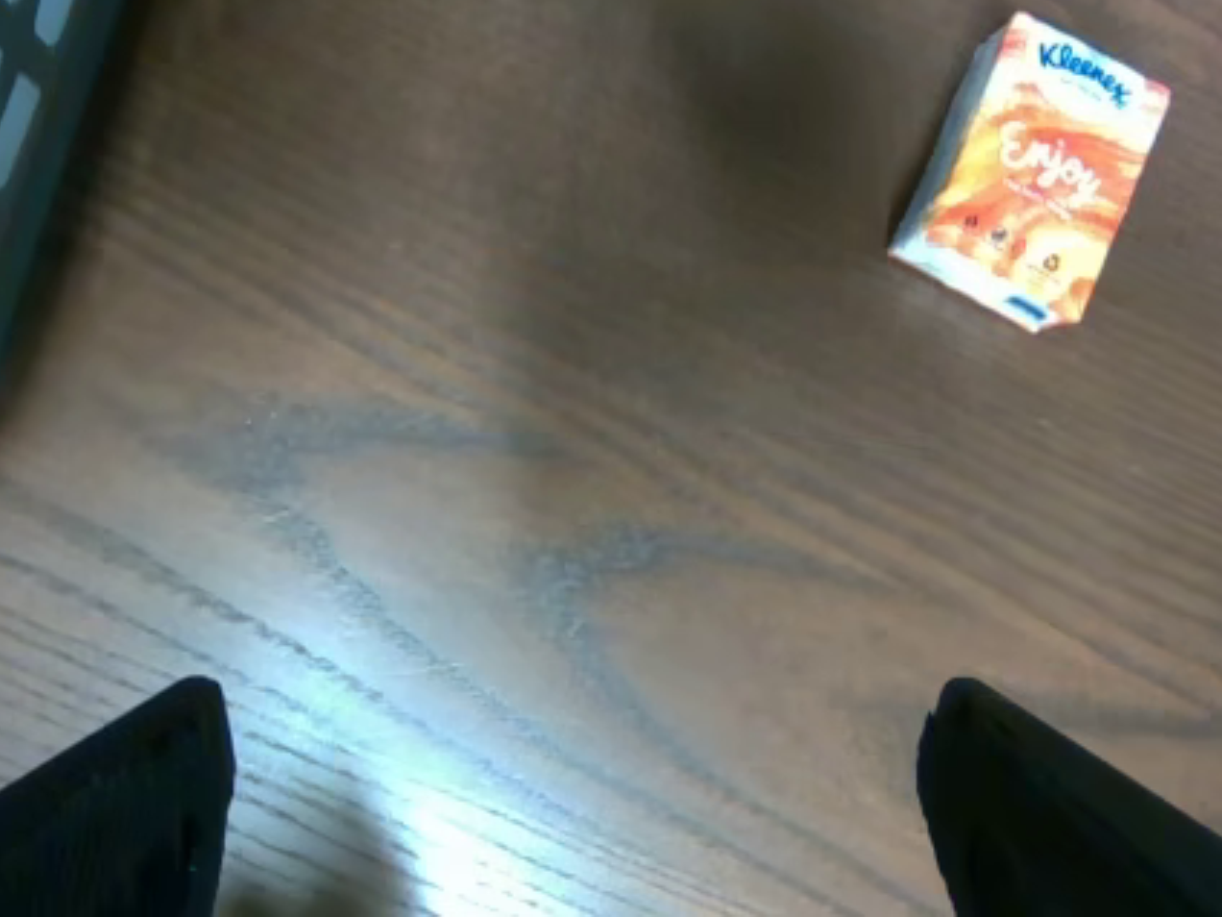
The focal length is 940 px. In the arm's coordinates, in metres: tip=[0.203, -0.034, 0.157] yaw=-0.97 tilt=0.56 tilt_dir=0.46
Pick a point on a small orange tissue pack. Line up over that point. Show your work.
Small orange tissue pack: at (1015, 211)
Spot straight below the gripper: (516, 577)
Error right in the image ≈ 0.130 m
Error up in the image ≈ 0.100 m
Image right, in the arm's axes = (cos(yaw), sin(yaw)) = (cos(-0.97), sin(-0.97)) = (0.565, -0.825)
Image up, in the arm's axes = (-sin(yaw), cos(yaw)) = (0.825, 0.565)
Move = error right × image right + error up × image up = 0.130 × (0.565, -0.825) + 0.100 × (0.825, 0.565) = (0.156, -0.051) m
New position = tip + move = (0.203, -0.034) + (0.156, -0.051) = (0.359, -0.085) m
Distance to move = √(0.156² + (-0.051)²) = 0.164 m
Lined up to begin with (within 0.02 m)? 0.164 ≥ 0.02, so no
